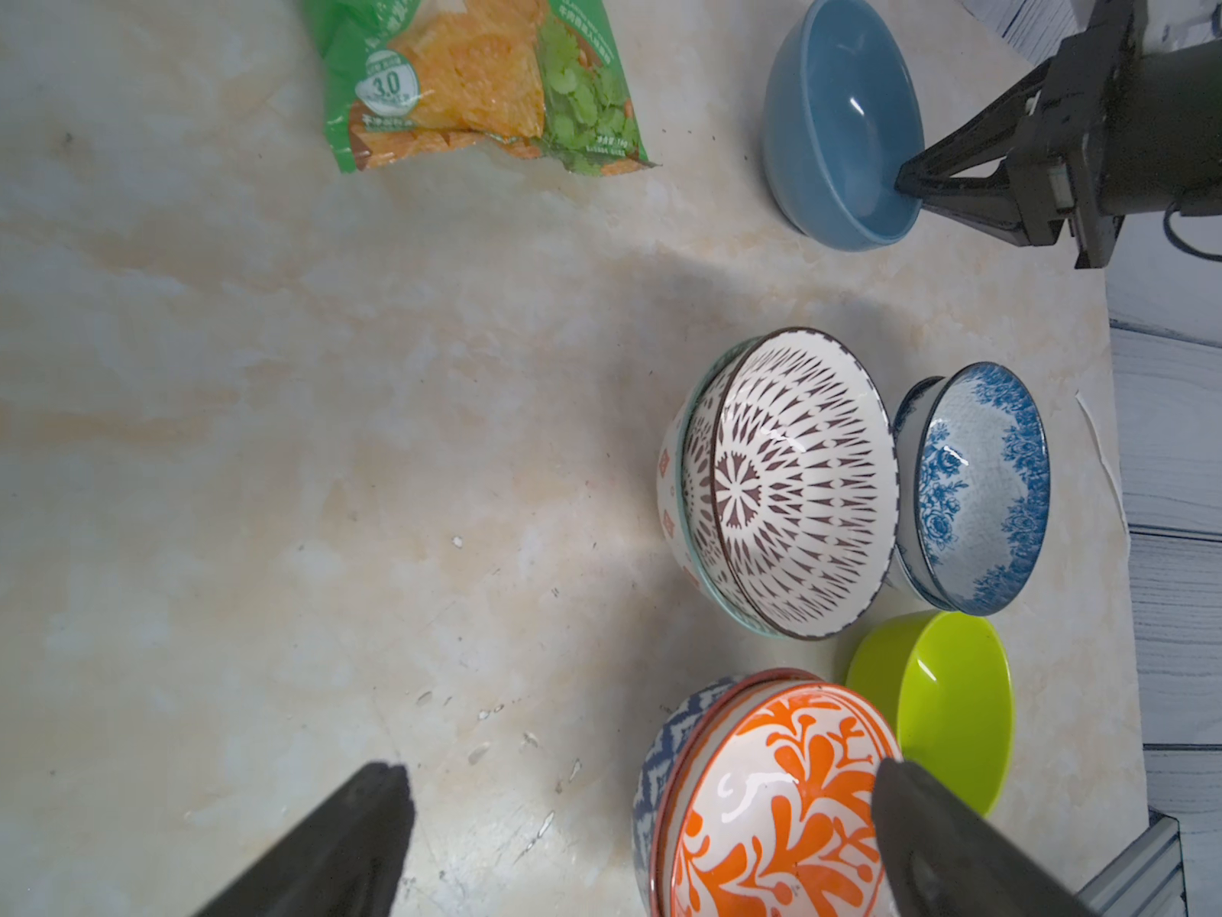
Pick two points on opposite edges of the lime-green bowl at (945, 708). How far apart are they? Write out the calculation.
Actual size: about 11.0 cm
Edges: (889, 621), (1011, 763)
Size in the image = sqrt((1011 - 889)^2 + (763 - 621)^2) = 187 px
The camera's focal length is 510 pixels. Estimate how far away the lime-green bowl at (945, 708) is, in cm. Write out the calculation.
Depth = focal length * actual size / size in the image = 510 * 11.0 / 187 = 30.0 cm
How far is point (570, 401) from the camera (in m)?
0.226
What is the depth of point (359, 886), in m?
0.083
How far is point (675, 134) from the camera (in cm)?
26.6
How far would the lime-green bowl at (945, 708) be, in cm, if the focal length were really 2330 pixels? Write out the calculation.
Depth = focal length * actual size / size in the image = 2330 * 11.0 / 187 = 137.1 cm
